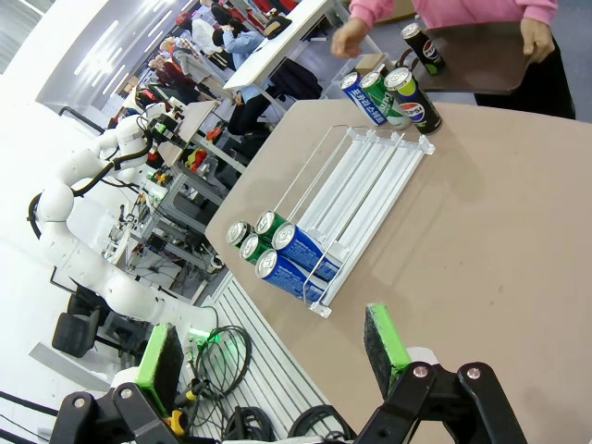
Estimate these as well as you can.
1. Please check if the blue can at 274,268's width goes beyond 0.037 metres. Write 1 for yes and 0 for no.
1
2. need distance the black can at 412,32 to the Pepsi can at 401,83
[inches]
8.4 inches.
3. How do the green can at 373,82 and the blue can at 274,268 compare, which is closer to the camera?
The blue can.
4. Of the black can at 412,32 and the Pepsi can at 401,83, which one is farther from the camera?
The black can.
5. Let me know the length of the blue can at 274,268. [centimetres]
13.0 centimetres.
